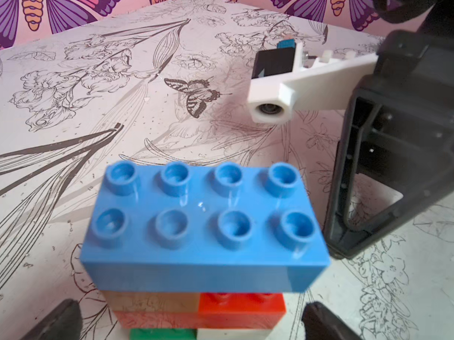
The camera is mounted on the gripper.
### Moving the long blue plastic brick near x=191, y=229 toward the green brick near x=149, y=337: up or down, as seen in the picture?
Down

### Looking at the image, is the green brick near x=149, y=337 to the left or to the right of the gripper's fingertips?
Left

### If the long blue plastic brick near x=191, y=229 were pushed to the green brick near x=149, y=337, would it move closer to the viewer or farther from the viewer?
Farther

